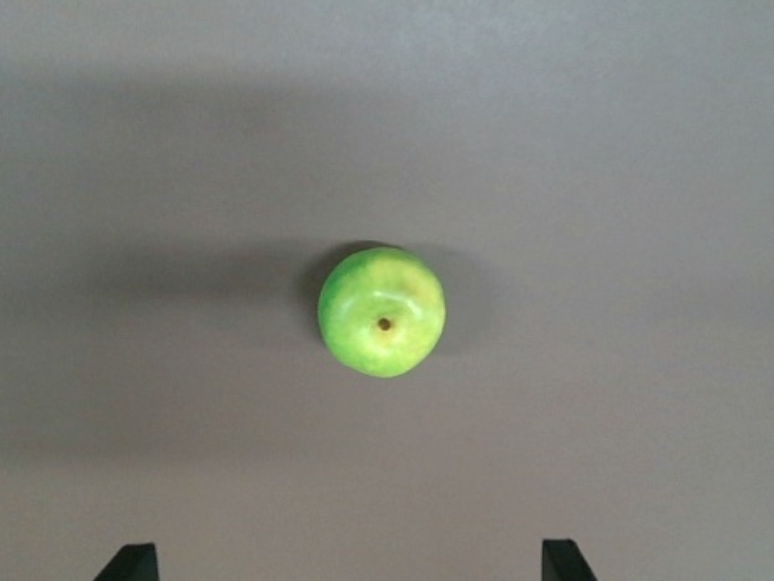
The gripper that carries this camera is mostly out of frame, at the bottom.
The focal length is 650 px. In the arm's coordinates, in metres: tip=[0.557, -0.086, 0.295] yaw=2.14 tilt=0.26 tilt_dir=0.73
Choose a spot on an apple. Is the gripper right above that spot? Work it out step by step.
Apple: at (383, 298)
Going straight down, the gripper lands at: (352, 257)
Offset right in the image ≈ 0.018 m
Offset up in the image ≈ -0.020 m
Image right, in the arm's axes = (cos(yaw), sin(yaw)) = (cos(2.14), sin(2.14)) = (-0.539, 0.842)
Image up, in the arm's axes = (-sin(yaw), cos(yaw)) = (-0.842, -0.539)
Move = offset right × image right + offset up × image up = 0.018 × (-0.539, 0.842) + (-0.020) × (-0.842, -0.539) = (0.007, 0.026) m
Goal = tip + move = (0.557, -0.086) + (0.007, 0.026) = (0.564, -0.060) m
Length of the move = √(0.007² + 0.026²) = 0.027 m
Lined up (within 0.02 m)? 0.027 ≥ 0.02, so no
